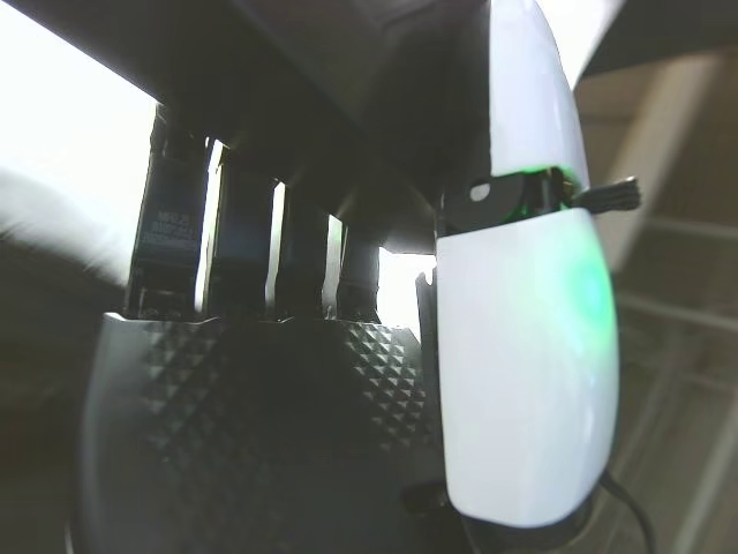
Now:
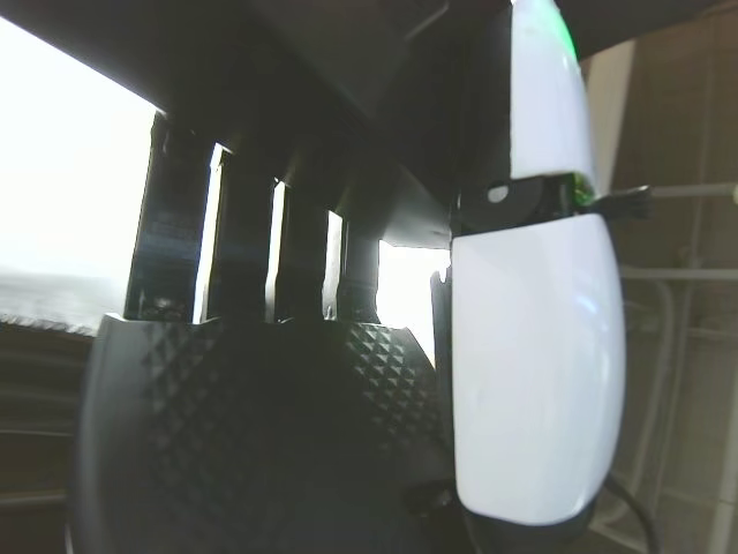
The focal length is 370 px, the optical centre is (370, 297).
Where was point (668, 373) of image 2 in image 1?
[655, 412]
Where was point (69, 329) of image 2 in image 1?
[12, 241]
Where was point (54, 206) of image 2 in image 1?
[8, 118]
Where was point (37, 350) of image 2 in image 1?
out of view
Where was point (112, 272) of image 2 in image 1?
[60, 194]
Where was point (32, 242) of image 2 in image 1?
out of view
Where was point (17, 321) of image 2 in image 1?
out of view
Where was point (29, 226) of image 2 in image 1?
out of view
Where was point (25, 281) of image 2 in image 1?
out of view
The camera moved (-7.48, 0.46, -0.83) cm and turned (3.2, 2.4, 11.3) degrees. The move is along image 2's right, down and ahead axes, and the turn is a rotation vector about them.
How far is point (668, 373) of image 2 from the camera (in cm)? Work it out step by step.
Same point in image 1: (655, 412)
Lens distortion: too large to triangulate
Depth by eye: about 174.8 cm
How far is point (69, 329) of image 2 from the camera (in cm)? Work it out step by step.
Same point in image 1: (12, 241)
Lens distortion: too large to triangulate
Depth by eye: about 30.3 cm
